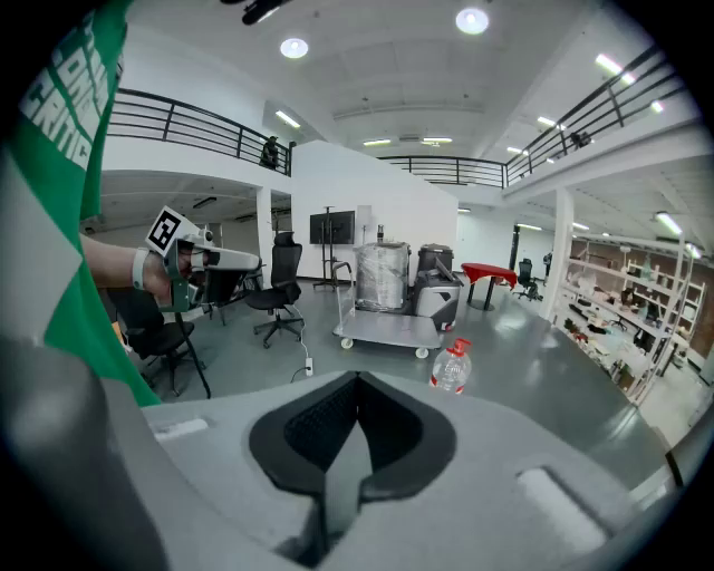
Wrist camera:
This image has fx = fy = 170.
Please identify which of the cart and the spot at [431, 233] is nearest the camera.
the cart
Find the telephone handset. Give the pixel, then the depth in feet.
I'd need a view that shows the telephone handset, and this one doesn't.
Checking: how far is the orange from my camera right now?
I don't see the orange anywhere in the frame.
